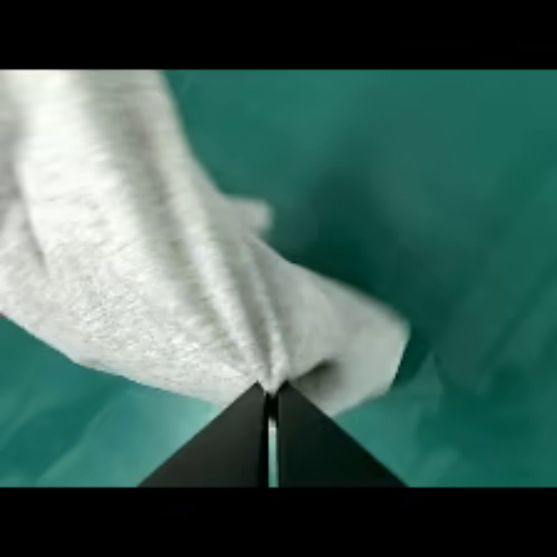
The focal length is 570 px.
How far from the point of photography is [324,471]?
0.108 metres

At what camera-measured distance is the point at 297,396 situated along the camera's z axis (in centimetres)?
14.9

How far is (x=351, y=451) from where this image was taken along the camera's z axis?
117mm

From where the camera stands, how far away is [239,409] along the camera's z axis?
0.464 ft

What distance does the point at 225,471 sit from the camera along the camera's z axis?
109 mm

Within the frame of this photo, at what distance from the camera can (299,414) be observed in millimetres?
138
